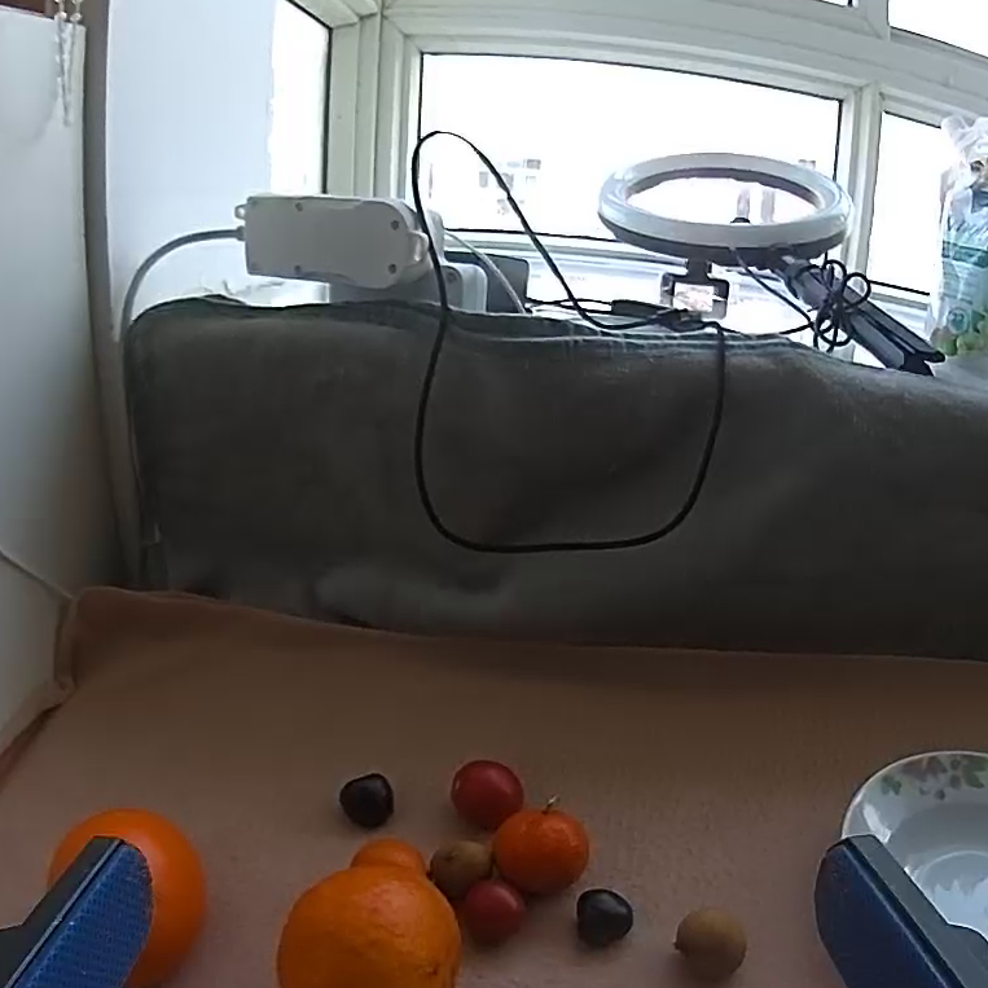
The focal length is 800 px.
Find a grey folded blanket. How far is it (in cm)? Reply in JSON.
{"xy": [760, 491], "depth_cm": 41.7}
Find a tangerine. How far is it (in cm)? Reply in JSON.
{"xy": [543, 850], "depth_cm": 32.0}
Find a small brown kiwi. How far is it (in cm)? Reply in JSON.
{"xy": [711, 944], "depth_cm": 28.5}
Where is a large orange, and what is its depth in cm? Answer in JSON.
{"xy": [368, 966], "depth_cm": 22.8}
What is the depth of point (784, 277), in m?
0.577
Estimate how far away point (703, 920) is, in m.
0.292
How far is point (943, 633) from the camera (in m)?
0.463
